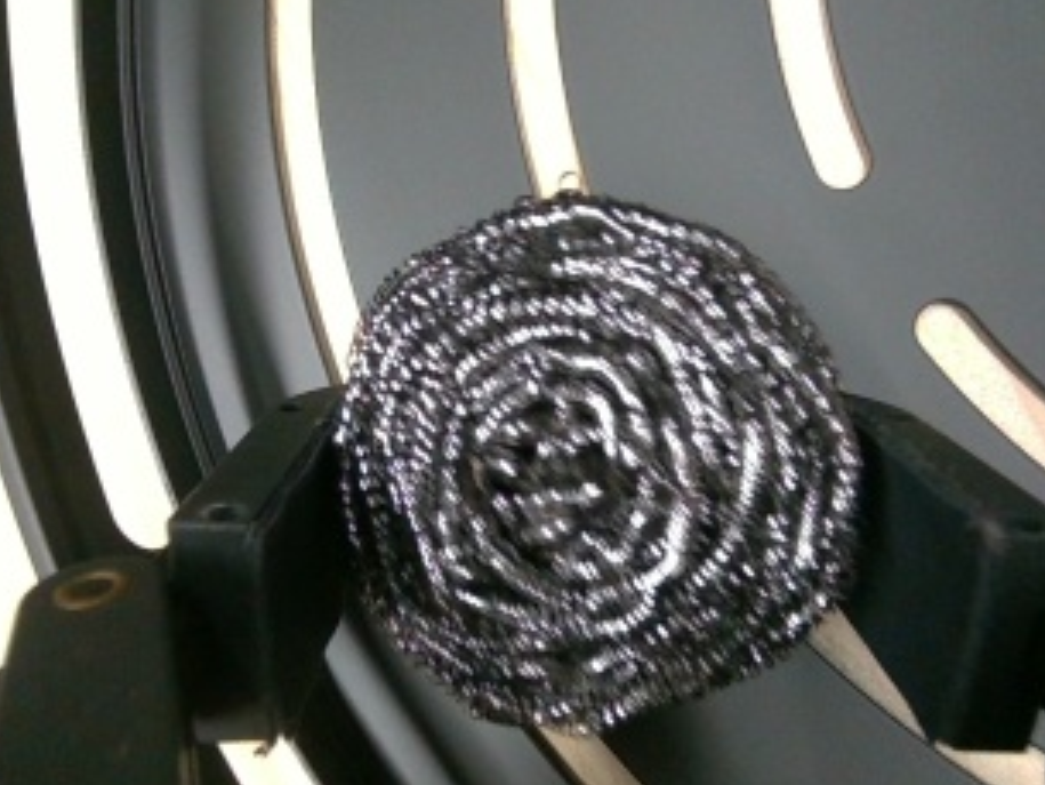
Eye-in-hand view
For the dark grey slotted corner basket at (1022, 214) to end up at the round steel-wool scourer, does it shift right or left?
Answer:
left
In the wrist camera image, which vertical direction is the round steel-wool scourer from the dark grey slotted corner basket at (1022, 214)? Reply with down or up.
Answer:
down
Would the round steel-wool scourer turn out too wide for fingers spreading to 0.02m? (yes/no)
Answer:
yes
If the gripper picked up the dark grey slotted corner basket at (1022, 214), would it bring it closer to the camera or farther from the camera to place it at the round steel-wool scourer?
Answer:
closer
